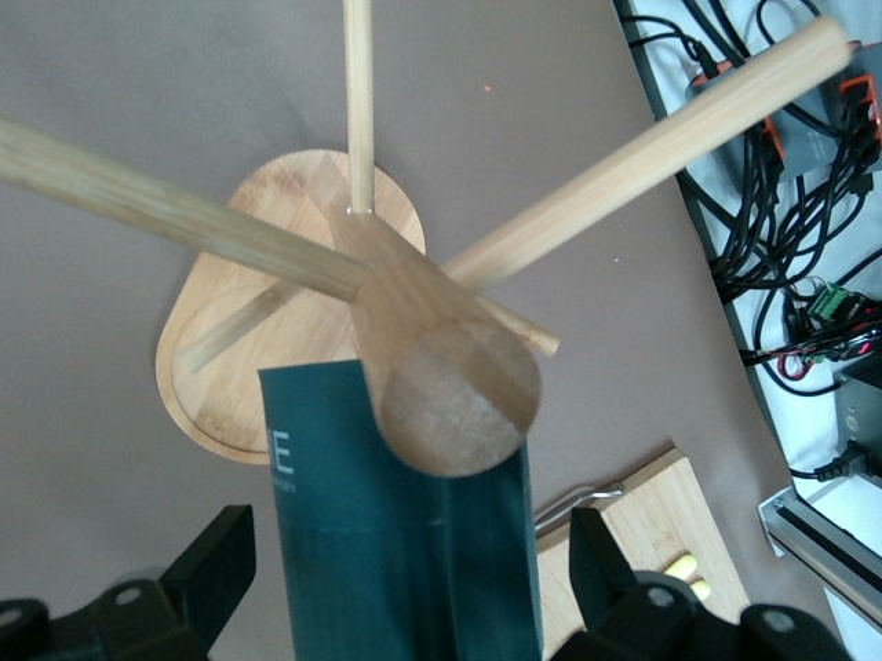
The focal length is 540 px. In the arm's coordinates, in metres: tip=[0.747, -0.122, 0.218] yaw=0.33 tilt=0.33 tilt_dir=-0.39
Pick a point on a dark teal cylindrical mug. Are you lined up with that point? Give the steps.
Dark teal cylindrical mug: at (411, 565)
Going straight down, the gripper lands at: (351, 340)
Error right in the picture ≈ -0.008 m (as if seen from straight overhead; perspective puts the point's pixel right of the landing spot)
Error up in the picture ≈ 0.027 m (as if seen from straight overhead; perspective puts the point's pixel below the landing spot)
Picture right, in the arm's axes = (cos(yaw), sin(yaw)) = (cos(0.33), sin(0.33)) = (0.946, 0.324)
Picture up, in the arm's axes = (-sin(yaw), cos(yaw)) = (-0.324, 0.946)
Move = error right × picture right + error up × picture up = -0.008 × (0.946, 0.324) + 0.027 × (-0.324, 0.946) = (-0.016, 0.023) m
Target = tip + move = (0.747, -0.122) + (-0.016, 0.023) = (0.731, -0.099) m
Distance to move = √((-0.016)² + 0.023²) = 0.028 m
Lined up (within 0.02 m)? 0.028 ≥ 0.02, so no
